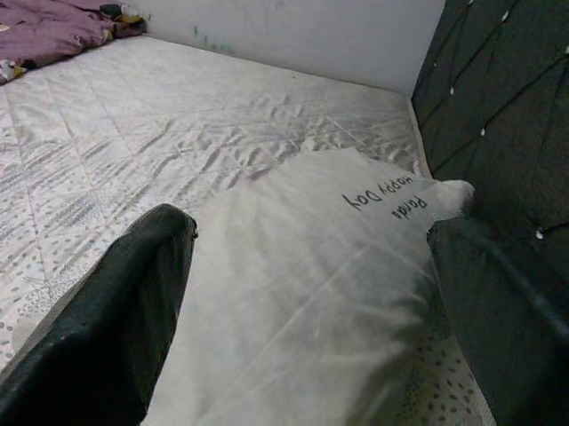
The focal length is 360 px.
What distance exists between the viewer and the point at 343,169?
539 mm

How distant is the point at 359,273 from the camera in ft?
1.22

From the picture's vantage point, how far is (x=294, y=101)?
44.48 inches

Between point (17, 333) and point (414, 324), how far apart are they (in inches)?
18.04

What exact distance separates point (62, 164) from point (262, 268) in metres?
0.56

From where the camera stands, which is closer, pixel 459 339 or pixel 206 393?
pixel 459 339

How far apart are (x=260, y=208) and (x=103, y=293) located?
14.51 inches

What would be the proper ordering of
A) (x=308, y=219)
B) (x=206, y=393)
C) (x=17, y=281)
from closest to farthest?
(x=206, y=393) → (x=308, y=219) → (x=17, y=281)

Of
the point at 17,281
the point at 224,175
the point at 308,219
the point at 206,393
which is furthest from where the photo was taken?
the point at 224,175

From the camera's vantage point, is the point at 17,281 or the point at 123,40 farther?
the point at 123,40

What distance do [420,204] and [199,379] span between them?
1.195 ft

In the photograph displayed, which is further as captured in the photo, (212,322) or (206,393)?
(212,322)

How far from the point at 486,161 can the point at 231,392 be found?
0.57m

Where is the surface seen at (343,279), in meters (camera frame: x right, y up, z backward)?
(0.059, -0.071, -0.362)

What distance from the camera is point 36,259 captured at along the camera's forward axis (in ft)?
1.72

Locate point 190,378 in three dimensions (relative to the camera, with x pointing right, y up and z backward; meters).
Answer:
(-0.071, -0.130, -0.277)

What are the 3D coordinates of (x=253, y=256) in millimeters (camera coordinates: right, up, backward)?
(-30, -48, -363)

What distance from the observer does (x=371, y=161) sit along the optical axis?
0.59m

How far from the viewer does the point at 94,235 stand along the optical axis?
577 mm

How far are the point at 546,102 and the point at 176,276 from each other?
588 millimetres

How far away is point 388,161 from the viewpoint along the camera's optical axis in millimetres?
923

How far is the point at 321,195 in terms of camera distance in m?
0.46

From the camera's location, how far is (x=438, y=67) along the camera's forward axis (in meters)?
1.05
